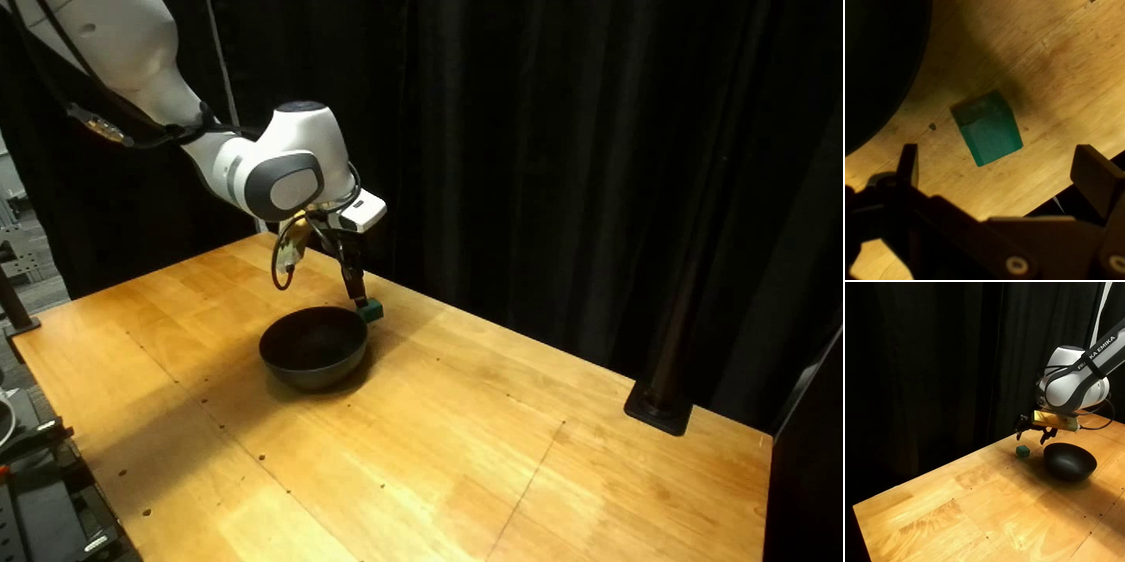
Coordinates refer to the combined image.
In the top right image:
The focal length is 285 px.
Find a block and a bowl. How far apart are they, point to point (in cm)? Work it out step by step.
Block: pixel (993, 130), depth ≈ 20.1 cm
Bowl: pixel (851, 97), depth ≈ 17.2 cm
Gap across the image ≈ 9.2 cm
Depth gap = 20.1 - 17.2 = 2.9 cm
Distance = √(gap across the image² + depth gap²) = √(9.2² + 2.9²) = 9.6 cm
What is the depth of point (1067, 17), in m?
0.197
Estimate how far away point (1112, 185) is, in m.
0.127
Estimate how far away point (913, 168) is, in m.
0.131
